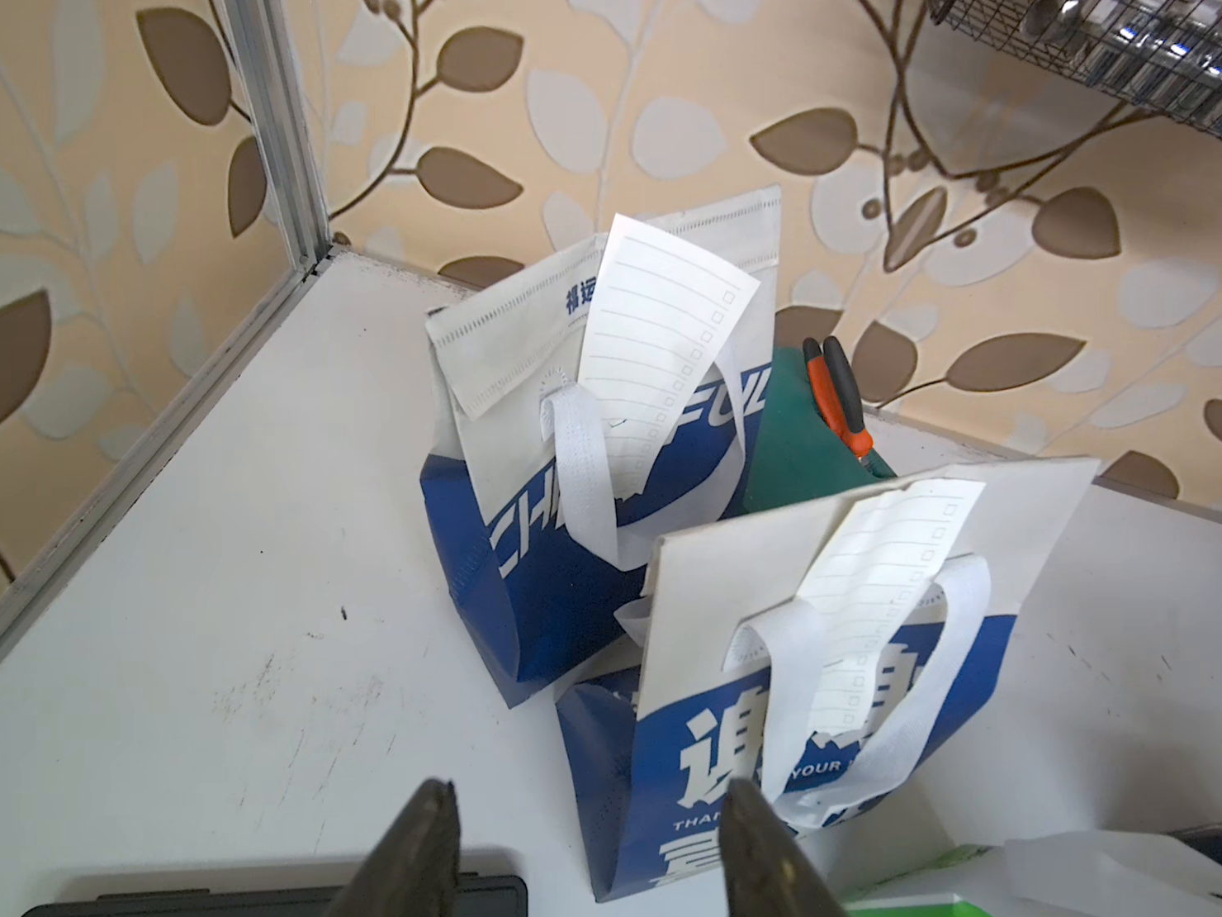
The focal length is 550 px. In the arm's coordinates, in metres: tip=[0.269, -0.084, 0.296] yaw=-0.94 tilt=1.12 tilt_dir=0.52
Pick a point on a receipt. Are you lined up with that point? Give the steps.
Receipt: at (671, 297)
Spot straight below the gripper: (483, 893)
Offset right in the image ≈ 0.043 m
Offset up in the image ≈ 0.191 m
Image right, in the arm's axes = (cos(yaw), sin(yaw)) = (cos(-0.94), sin(-0.94)) = (0.590, -0.808)
Image up, in the arm's axes = (-sin(yaw), cos(yaw)) = (0.808, 0.590)
Move = offset right * image right + offset up * image up = 0.043 * (0.590, -0.808) + 0.191 * (0.808, 0.590) = (0.180, 0.078) m
New position = tip + move = (0.269, -0.084) + (0.180, 0.078) = (0.449, -0.006) m
Length of the move = sqrt(0.180^2 + 0.078^2) = 0.196 m
Lined up (within 0.02 m)? 0.196 >= 0.02, so no
